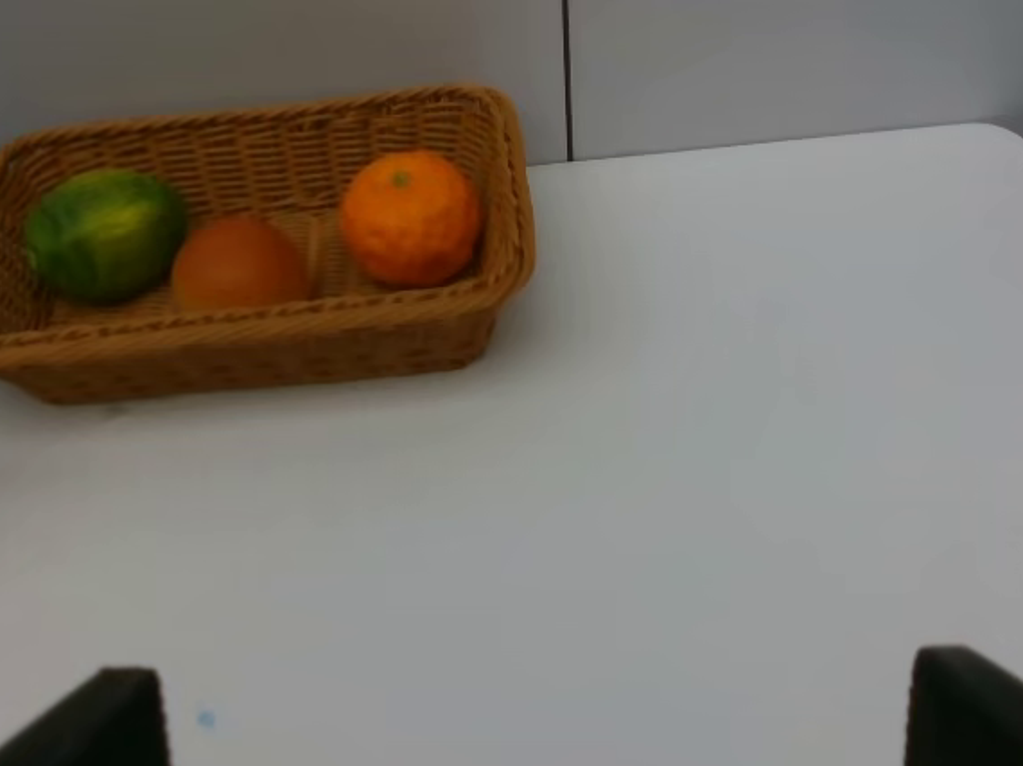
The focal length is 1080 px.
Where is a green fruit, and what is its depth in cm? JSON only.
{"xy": [108, 232], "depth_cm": 57.0}
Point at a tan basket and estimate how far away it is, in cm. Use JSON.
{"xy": [282, 162], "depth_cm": 65.7}
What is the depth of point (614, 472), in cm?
51.4
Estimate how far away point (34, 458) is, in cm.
55.2
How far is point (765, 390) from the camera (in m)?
0.544
